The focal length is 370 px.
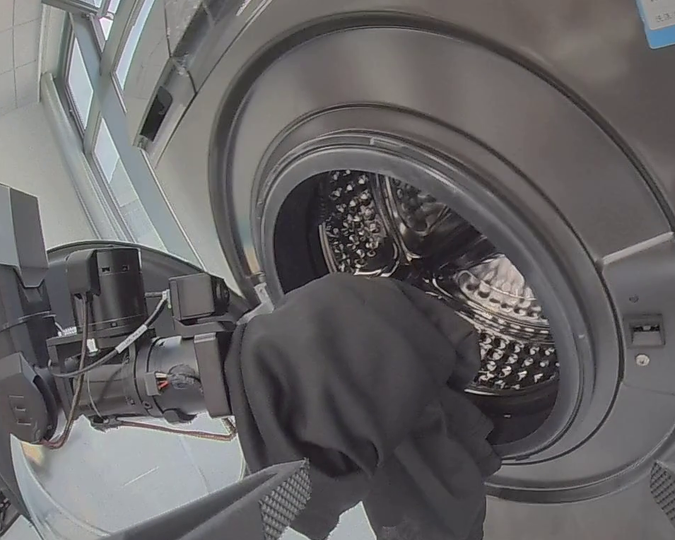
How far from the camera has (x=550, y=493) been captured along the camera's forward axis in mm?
270

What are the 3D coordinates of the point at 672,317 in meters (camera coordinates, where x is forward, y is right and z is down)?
(0.127, 0.160, 0.024)

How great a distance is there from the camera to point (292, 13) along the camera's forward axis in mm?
199

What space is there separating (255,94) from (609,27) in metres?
0.236

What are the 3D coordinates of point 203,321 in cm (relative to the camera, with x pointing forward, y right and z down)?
(25.2, -9.0, 3.3)

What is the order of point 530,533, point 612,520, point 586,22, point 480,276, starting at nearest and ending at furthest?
point 586,22 < point 612,520 < point 530,533 < point 480,276

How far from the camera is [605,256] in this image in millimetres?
145

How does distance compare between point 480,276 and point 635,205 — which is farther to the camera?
point 480,276

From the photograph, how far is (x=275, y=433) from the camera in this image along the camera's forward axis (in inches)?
8.20

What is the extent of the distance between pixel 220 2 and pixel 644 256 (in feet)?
1.001

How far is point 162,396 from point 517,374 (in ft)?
1.142

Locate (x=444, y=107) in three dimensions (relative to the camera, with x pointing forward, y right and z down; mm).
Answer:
(171, 50, -82)

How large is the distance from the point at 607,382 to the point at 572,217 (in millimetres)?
114

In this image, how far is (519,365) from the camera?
39.2 cm

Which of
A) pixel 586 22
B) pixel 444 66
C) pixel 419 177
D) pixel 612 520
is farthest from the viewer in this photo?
pixel 612 520

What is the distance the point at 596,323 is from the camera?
0.166 metres

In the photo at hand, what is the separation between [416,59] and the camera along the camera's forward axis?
6.51 inches

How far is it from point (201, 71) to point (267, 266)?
191mm

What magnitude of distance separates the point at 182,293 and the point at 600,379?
10.87 inches

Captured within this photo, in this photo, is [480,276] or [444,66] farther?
[480,276]

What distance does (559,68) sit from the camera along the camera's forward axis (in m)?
0.117

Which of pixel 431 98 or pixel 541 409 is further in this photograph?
pixel 541 409

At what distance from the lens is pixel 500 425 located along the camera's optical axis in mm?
317
